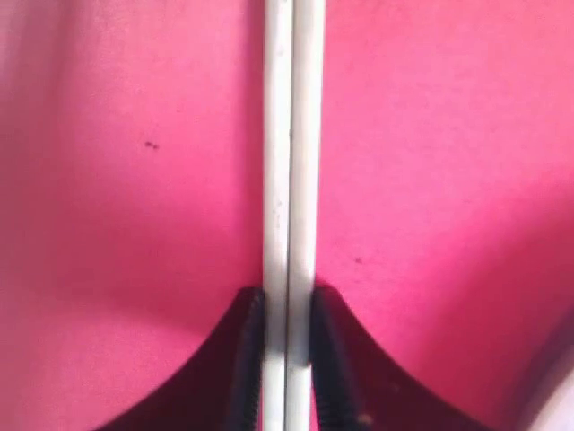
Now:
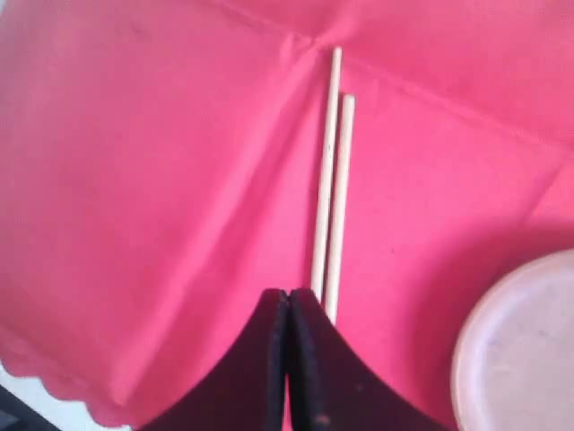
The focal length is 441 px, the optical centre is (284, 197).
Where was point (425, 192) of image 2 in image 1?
[434, 118]
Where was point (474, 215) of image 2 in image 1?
[553, 163]
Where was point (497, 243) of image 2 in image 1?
out of view
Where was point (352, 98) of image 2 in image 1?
out of view
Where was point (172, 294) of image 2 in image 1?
out of view
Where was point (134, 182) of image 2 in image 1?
out of view
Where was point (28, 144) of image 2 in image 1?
out of view
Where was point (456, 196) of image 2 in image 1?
[509, 119]
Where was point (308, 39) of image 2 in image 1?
out of view
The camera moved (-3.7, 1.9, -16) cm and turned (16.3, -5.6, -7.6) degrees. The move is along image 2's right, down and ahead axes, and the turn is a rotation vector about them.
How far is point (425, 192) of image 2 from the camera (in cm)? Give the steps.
In image 1: (434, 118)
Lens distortion: small
Without the rotation = (434, 118) rotated by (-16.3, 5.6, 7.6) degrees = (484, 268)
Disparity in y = 268 − 192 = 76 px
Pixels from centre = 268 − 197 = 71 px
Depth = (focal length × move down − pixels from centre × move ahead) ÷ disparity = (441 × 1.9 − 71 × (-16)) ÷ 76 = (837.9 − (-1136)) ÷ 76 = 1973.9 ÷ 76 = 26.0 cm
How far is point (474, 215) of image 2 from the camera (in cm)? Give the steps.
In image 1: (553, 163)
Lens distortion: small
Without the rotation = (553, 163) rotated by (-16.3, 5.6, 7.6) degrees = (620, 335)
Disparity in x = 620 − 474 = 146 px
Pixels from centre = 620 − 284 = 336 px
Depth = (focal length × move right − pixels from centre × move ahead) ÷ disparity = (441 × (-3.7) − 336 × (-16)) ÷ 146 = (-1631.7 − (-5376)) ÷ 146 = 3744.3 ÷ 146 = 25.6 cm
